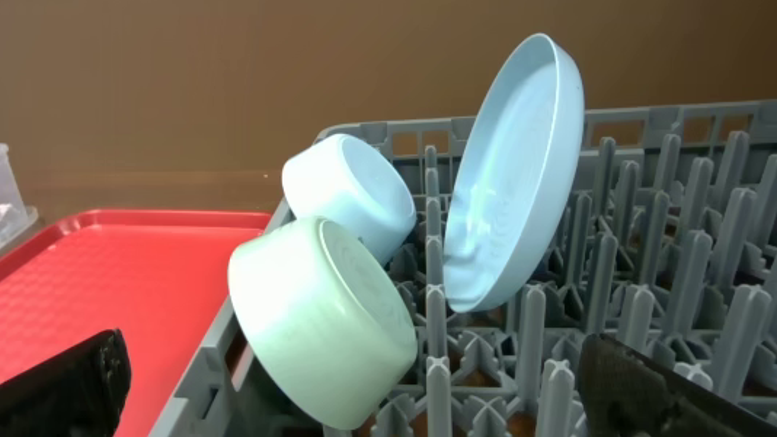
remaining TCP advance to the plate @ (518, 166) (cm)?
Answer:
24.3 centimeters
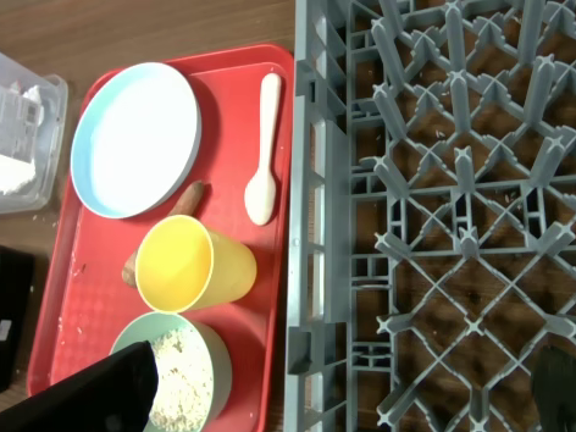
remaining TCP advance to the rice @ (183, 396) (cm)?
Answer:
19.0 centimeters
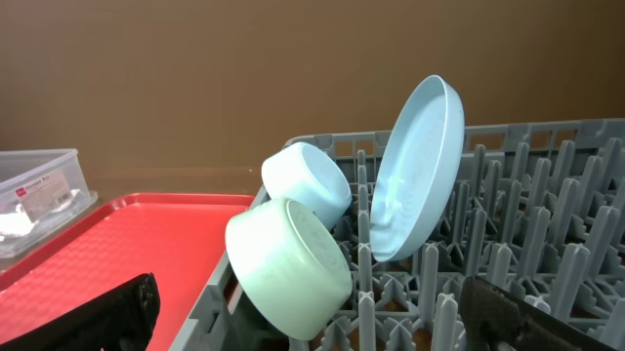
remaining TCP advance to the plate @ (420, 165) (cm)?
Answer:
24.4 centimeters
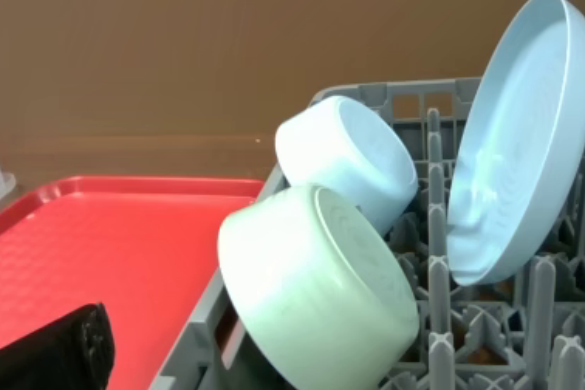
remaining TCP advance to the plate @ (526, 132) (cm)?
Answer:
24.4 centimeters
